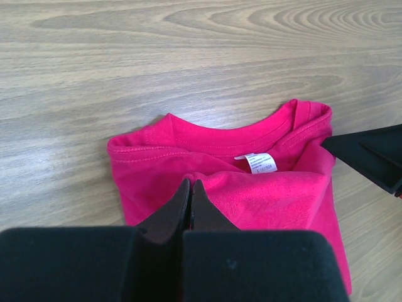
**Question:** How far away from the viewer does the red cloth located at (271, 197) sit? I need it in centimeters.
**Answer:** Somewhere near 19.1 cm.

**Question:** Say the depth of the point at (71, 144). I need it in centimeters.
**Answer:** Roughly 18.5 cm.

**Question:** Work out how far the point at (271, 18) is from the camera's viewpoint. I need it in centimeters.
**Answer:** Close to 26.3 cm.

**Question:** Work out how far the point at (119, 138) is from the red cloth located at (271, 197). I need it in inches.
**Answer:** Around 5.0 in, point to point.

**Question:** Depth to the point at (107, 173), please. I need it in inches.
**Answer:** The camera is 7.7 in from the point at (107, 173).

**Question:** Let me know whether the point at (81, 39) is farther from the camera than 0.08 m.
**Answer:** yes

